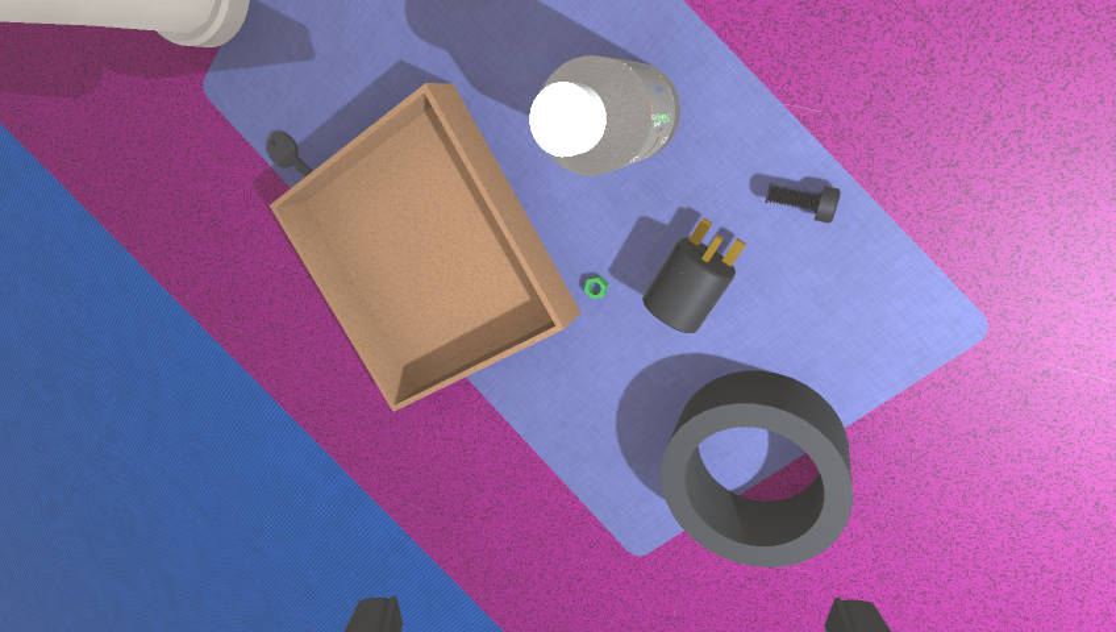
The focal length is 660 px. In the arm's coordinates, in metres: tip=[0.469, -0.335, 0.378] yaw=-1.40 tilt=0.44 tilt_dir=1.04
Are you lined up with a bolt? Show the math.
Bolt: at (807, 200)
Spot straight below the gripper: (750, 266)
Gap right in the image ≈ 0.026 m
Gap up in the image ≈ 0.041 m
Image right, in the arm's axes = (cos(yaw), sin(yaw)) = (cos(-1.40), sin(-1.40)) = (0.170, -0.985)
Image up, in the arm's axes = (-sin(yaw), cos(yaw)) = (0.985, 0.170)
Move = gap right * image right + gap up * image up = 0.026 * (0.170, -0.985) + 0.041 * (0.985, 0.170) = (0.045, -0.019) m
Goal = tip + move = (0.469, -0.335) + (0.045, -0.019) = (0.514, -0.354) m
Distance to move = sqrt(0.045^2 + (-0.019)^2) = 0.049 m
Lined up (within 0.02 m)? 0.049 >= 0.02, so no
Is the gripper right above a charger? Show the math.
Charger: at (691, 281)
Spot straight below the gripper: (750, 266)
Gap right in the image ≈ -0.027 m
Gap up in the image ≈ 0.001 m
Image right, in the arm's axes = (cos(yaw), sin(yaw)) = (cos(-1.40), sin(-1.40)) = (0.170, -0.985)
Image up, in the arm's axes = (-sin(yaw), cos(yaw)) = (0.985, 0.170)
Move = gap right * image right + gap up * image up = -0.027 * (0.170, -0.985) + 0.001 * (0.985, 0.170) = (-0.004, 0.027) m
Goal = tip + move = (0.469, -0.335) + (-0.004, 0.027) = (0.465, -0.308) m
Distance to move = sqrt((-0.004)^2 + 0.027^2) = 0.027 m
Lined up (within 0.02 m)? 0.027 >= 0.02, so no
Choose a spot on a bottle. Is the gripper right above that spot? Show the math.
Bottle: at (604, 113)
Spot straight below the gripper: (750, 266)
Gap right in the image ≈ -0.058 m
Gap up in the image ≈ 0.087 m
Image right, in the arm's axes = (cos(yaw), sin(yaw)) = (cos(-1.40), sin(-1.40)) = (0.170, -0.985)
Image up, in the arm's axes = (-sin(yaw), cos(yaw)) = (0.985, 0.170)
Move = gap right * image right + gap up * image up = -0.058 * (0.170, -0.985) + 0.087 * (0.985, 0.170) = (0.076, 0.072) m
Goal = tip + move = (0.469, -0.335) + (0.076, 0.072) = (0.545, -0.263) m
Distance to move = sqrt(0.076^2 + 0.072^2) = 0.105 m
Lined up (within 0.02 m)? 0.105 >= 0.02, so no
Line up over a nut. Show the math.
Nut: at (590, 289)
Spot straight below the gripper: (750, 266)
Gap right in the image ≈ -0.096 m
Gap up in the image ≈ -0.022 m
Image right, in the arm's axes = (cos(yaw), sin(yaw)) = (cos(-1.40), sin(-1.40)) = (0.170, -0.985)
Image up, in the arm's axes = (-sin(yaw), cos(yaw)) = (0.985, 0.170)
Move = gap right * image right + gap up * image up = -0.096 * (0.170, -0.985) + (-0.022) * (0.985, 0.170) = (-0.038, 0.091) m
Goal = tip + move = (0.469, -0.335) + (-0.038, 0.091) = (0.431, -0.244) m
Distance to move = sqrt((-0.038)^2 + 0.091^2) = 0.099 m
Lined up already (within 0.02 m)? 0.099 >= 0.02, so no
